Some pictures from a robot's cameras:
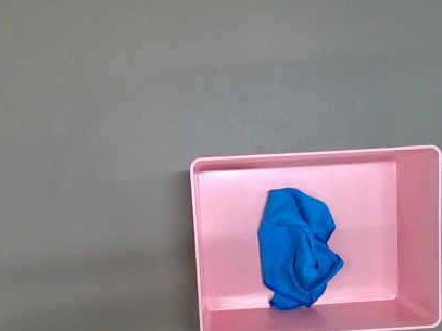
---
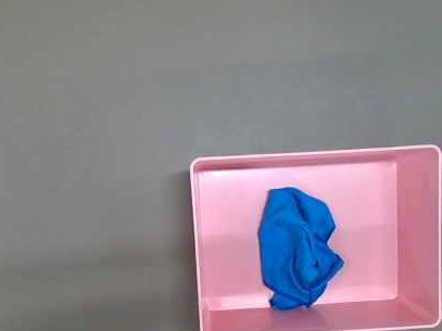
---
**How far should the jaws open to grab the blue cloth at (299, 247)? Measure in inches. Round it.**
4 inches

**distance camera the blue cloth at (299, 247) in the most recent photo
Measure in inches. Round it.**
23 inches

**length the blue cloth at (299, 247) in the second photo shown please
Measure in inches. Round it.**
7 inches

